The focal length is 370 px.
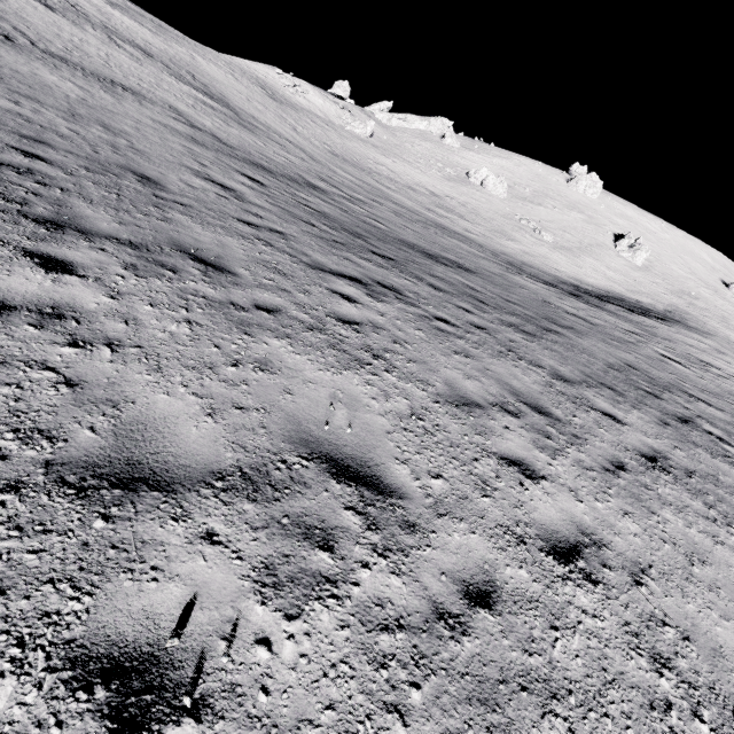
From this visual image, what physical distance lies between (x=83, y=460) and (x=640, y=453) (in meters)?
7.87

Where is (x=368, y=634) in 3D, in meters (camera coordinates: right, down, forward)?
(0.01, 1.69, 2.31)

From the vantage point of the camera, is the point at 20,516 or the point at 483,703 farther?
the point at 483,703

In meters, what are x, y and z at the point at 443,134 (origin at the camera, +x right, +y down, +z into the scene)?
(15.50, -47.18, 74.56)

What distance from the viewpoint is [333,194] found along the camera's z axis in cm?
1834

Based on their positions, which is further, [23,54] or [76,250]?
[23,54]

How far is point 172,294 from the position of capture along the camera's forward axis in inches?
174

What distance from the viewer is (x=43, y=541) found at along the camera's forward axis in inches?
78.2

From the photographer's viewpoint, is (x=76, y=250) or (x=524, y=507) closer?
(x=524, y=507)

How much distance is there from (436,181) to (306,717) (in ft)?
190

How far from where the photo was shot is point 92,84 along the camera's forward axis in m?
13.8

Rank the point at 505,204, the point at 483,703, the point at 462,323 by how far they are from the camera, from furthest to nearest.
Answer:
the point at 505,204 → the point at 462,323 → the point at 483,703

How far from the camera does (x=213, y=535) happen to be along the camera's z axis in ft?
7.84

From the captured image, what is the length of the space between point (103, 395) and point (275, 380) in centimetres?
150

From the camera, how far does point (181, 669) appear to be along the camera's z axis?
182cm

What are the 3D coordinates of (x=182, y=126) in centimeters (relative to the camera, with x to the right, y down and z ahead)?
(-757, -988, 1509)

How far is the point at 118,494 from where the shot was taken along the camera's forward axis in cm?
234

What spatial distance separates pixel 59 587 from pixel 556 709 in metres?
3.11

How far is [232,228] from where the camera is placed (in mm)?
7426

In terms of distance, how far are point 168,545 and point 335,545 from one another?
111 cm

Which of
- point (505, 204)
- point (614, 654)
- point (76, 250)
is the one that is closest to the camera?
point (614, 654)

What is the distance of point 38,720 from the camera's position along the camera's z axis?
1520 millimetres

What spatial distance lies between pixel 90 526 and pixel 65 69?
19349mm
